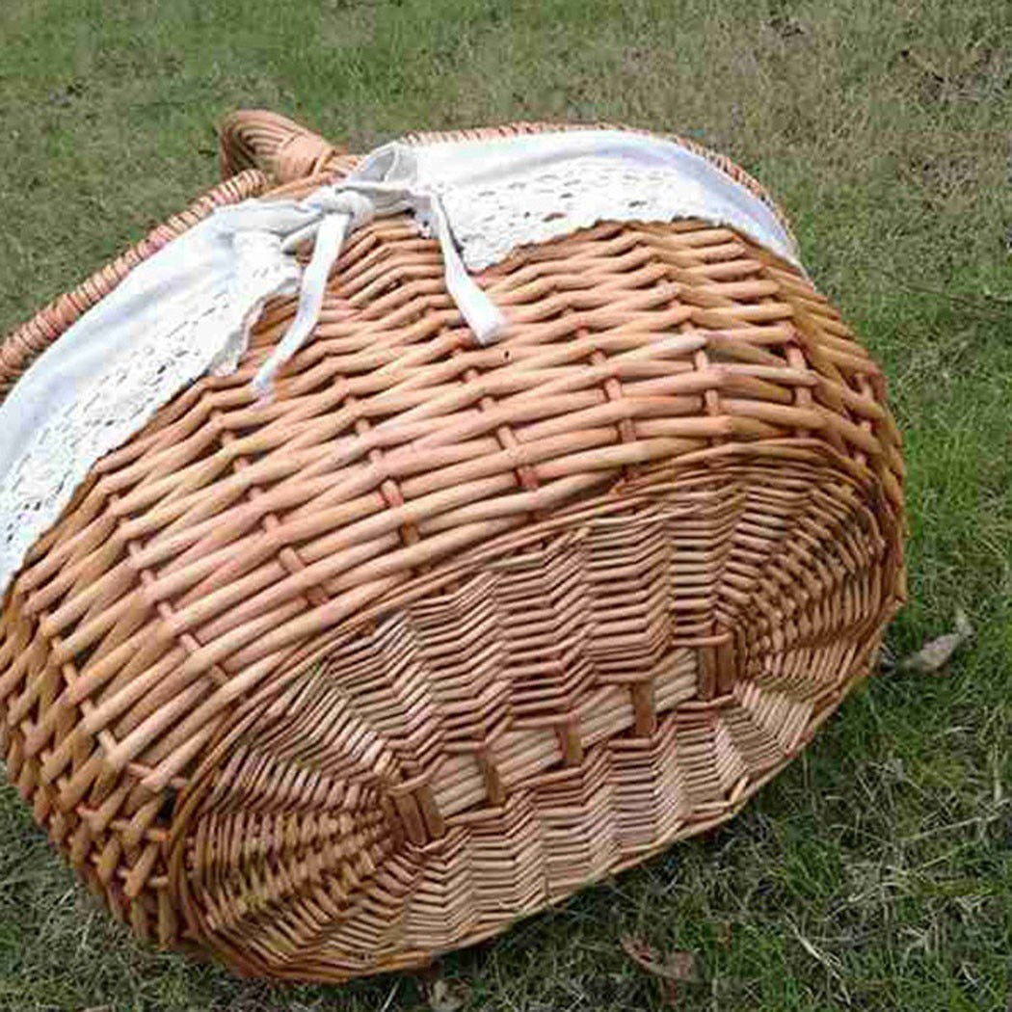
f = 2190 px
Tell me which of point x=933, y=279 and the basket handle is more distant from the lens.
Point x=933, y=279 is more distant.
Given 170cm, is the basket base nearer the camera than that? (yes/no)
Yes.
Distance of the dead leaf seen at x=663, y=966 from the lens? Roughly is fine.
Estimated at 105cm.
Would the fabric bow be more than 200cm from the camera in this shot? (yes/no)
No.
